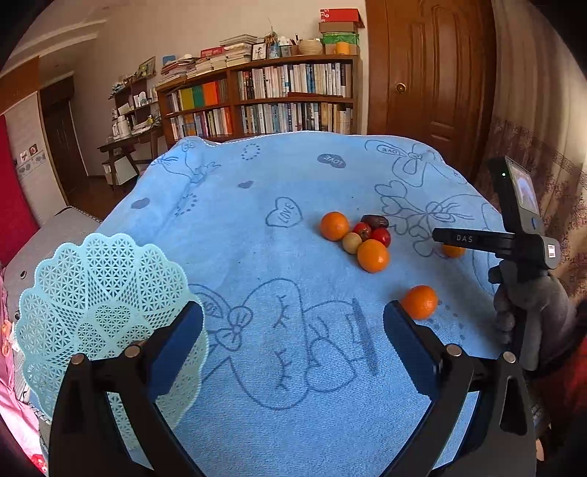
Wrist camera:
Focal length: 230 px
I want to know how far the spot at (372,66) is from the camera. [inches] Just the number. 40.1
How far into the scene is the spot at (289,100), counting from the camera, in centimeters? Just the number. 119.0
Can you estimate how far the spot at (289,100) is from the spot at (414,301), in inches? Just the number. 53.5
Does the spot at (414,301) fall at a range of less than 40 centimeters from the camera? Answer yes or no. yes
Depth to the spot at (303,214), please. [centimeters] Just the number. 35.3
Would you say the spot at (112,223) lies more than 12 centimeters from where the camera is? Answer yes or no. yes
